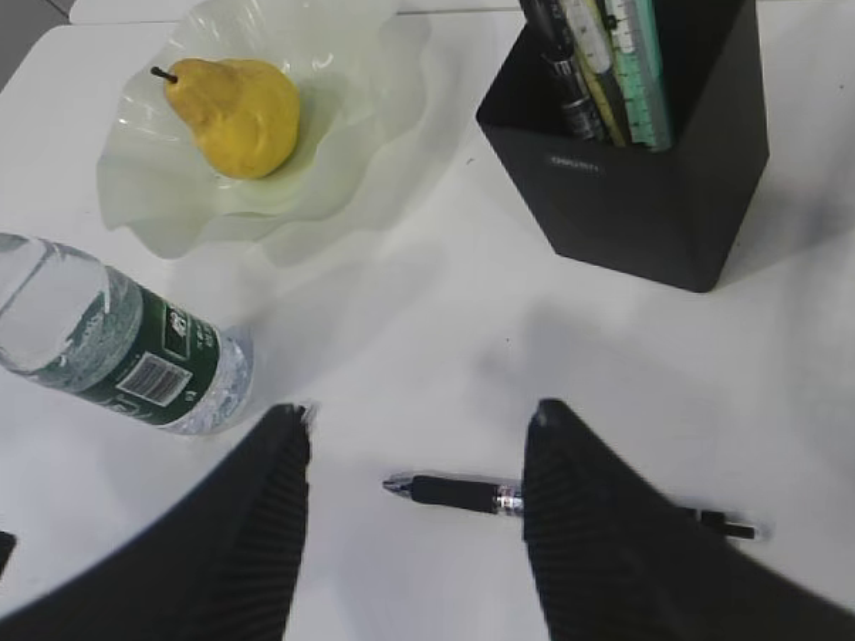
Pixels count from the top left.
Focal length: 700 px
In the pointing direction, the distance still to close between the jaws and the black pen holder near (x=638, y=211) is 13.3 cm.
For the TCP to aim directly at the ruler near (x=638, y=67), the required in-plane correction is 8.8 cm right and 3.6 cm up.
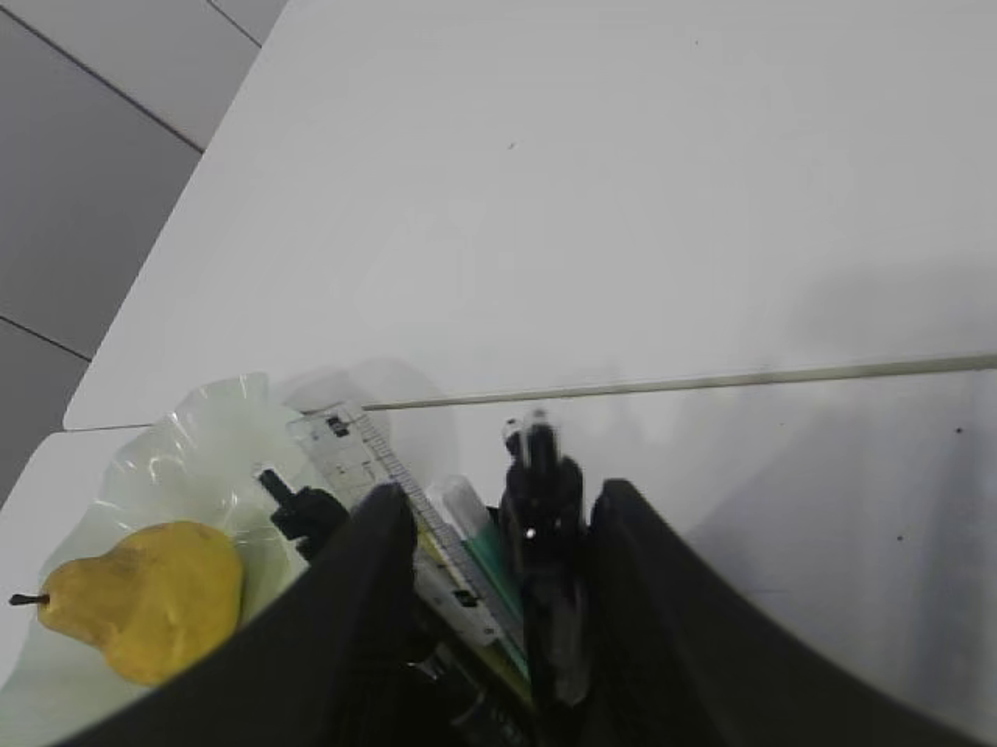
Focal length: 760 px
In the pointing direction, the distance still to close between the jaws and the pear is 17.1 cm.
For the TCP to aim directly at the pear, the required in-plane correction is 15.0 cm left and 17.5 cm down.
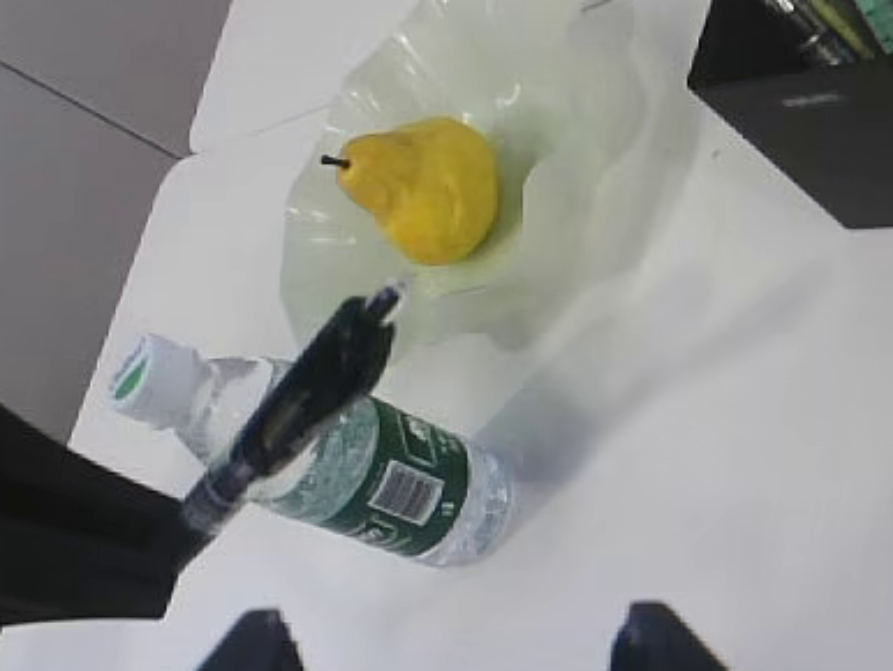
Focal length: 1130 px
In the pointing direction, the distance still to close between the jaws and the bottle is 30.5 cm.
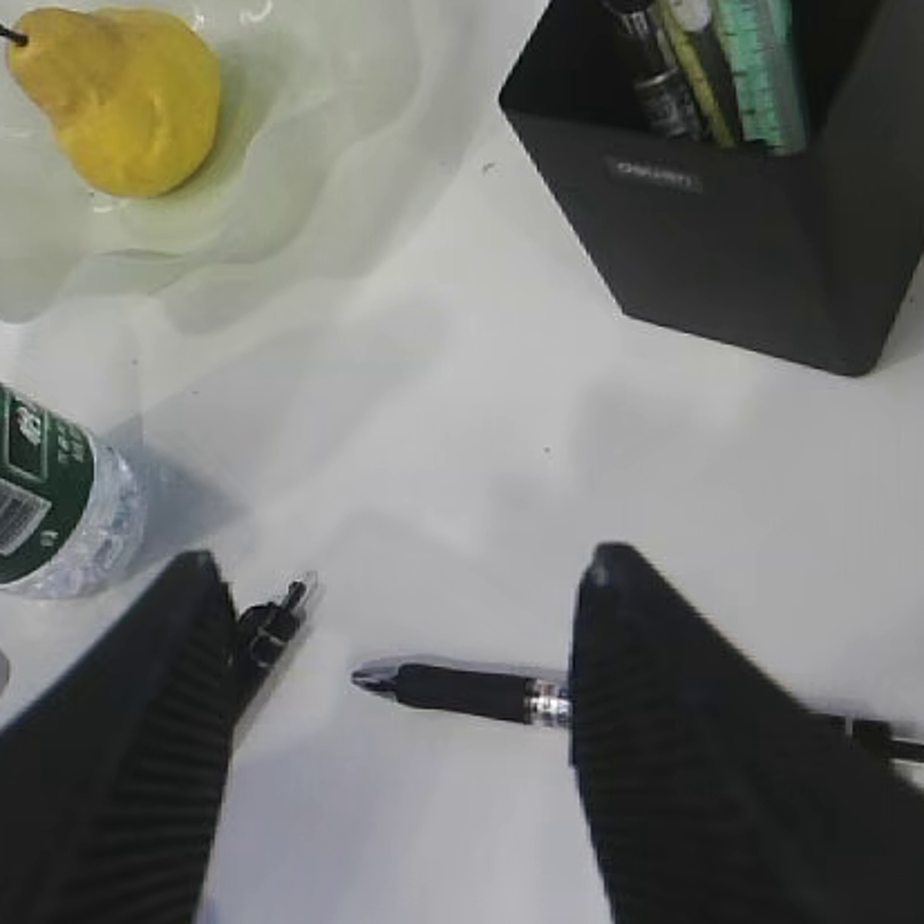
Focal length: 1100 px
In the pointing direction, the distance still to close between the jaws and the pen holder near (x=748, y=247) is 13.4 cm.
